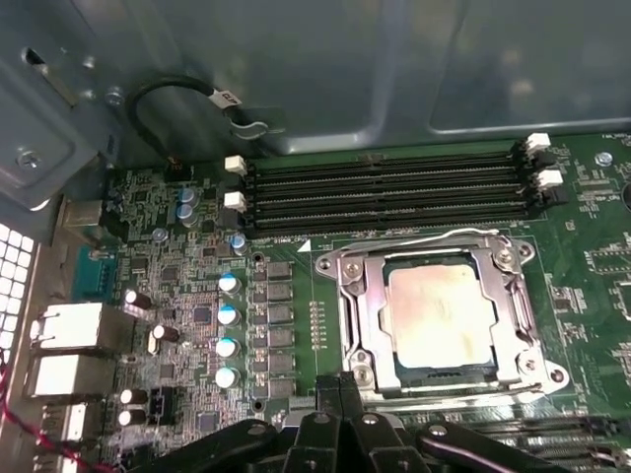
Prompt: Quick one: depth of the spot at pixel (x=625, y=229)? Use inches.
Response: 7 inches

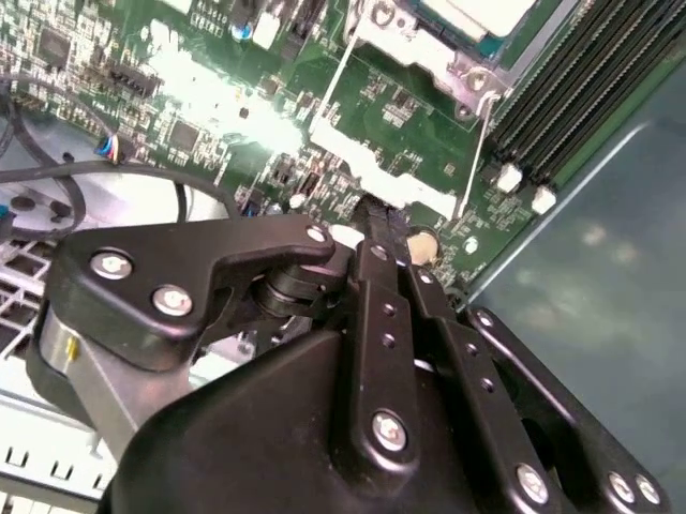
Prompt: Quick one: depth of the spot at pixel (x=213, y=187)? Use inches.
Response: 8 inches

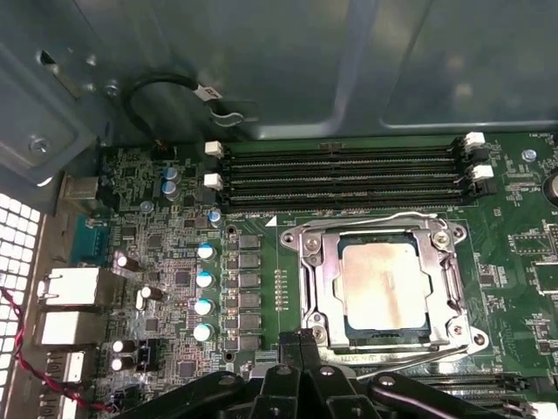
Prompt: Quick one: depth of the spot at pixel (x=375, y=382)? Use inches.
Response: 4 inches

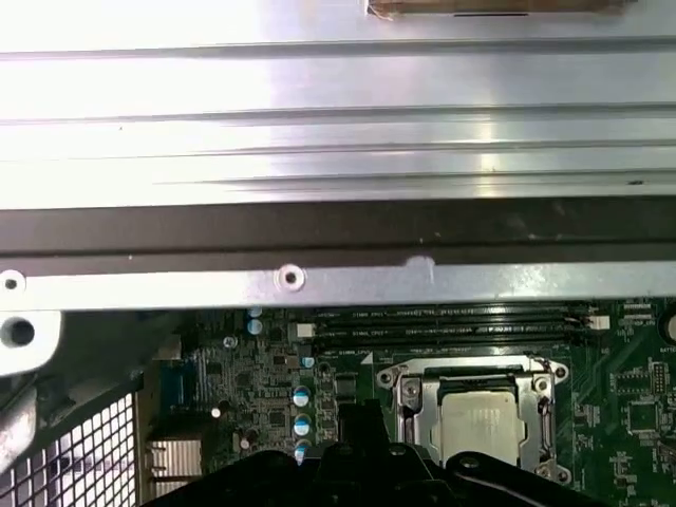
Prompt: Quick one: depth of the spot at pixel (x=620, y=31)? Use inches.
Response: 10 inches

